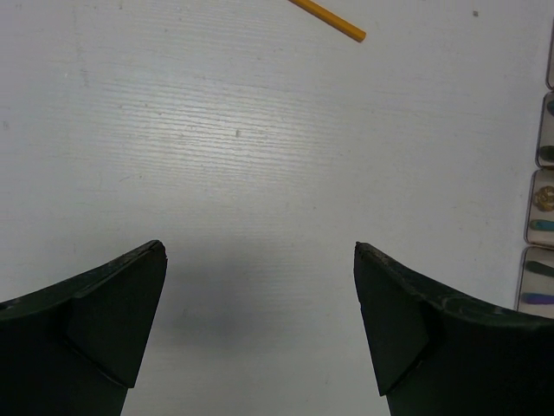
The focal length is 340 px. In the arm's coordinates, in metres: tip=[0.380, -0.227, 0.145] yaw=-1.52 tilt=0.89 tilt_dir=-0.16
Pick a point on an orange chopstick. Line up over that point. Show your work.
Orange chopstick: at (322, 13)
Spot straight below the gripper: (225, 227)
Offset right in the picture ≈ 0.079 m
Offset up in the picture ≈ 0.177 m
Picture right, in the arm's axes = (cos(yaw), sin(yaw)) = (cos(-1.52), sin(-1.52)) = (0.051, -0.999)
Picture up, in the arm's axes = (-sin(yaw), cos(yaw)) = (0.999, 0.051)
Move = offset right × picture right + offset up × picture up = 0.079 × (0.051, -0.999) + 0.177 × (0.999, 0.051) = (0.181, -0.070) m
Goal = tip + move = (0.380, -0.227) + (0.181, -0.070) = (0.561, -0.297) m
Distance to move = √(0.181² + (-0.070)²) = 0.194 m
Lined up before moving (within 0.02 m)? 0.194 ≥ 0.02, so no
